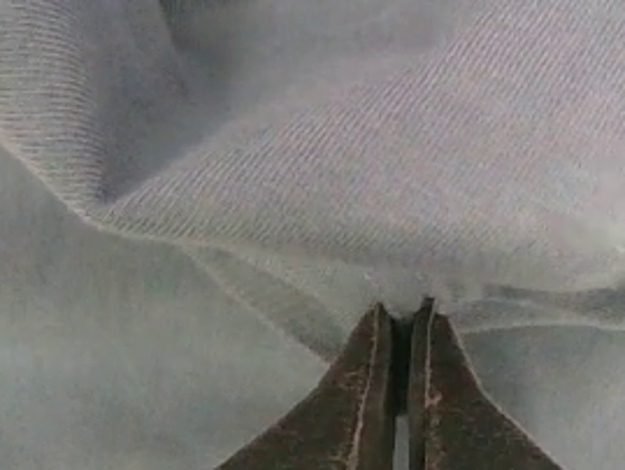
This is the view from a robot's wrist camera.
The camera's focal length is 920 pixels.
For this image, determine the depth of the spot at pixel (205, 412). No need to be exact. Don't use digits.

seventeen centimetres

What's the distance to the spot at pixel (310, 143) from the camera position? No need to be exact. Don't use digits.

twelve centimetres

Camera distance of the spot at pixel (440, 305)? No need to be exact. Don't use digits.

fourteen centimetres

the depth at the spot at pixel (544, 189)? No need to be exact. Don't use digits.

twelve centimetres

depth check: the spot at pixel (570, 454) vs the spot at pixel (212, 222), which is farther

the spot at pixel (570, 454)

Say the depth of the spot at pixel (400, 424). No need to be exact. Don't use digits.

thirteen centimetres

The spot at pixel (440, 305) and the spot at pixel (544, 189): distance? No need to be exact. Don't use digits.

three centimetres

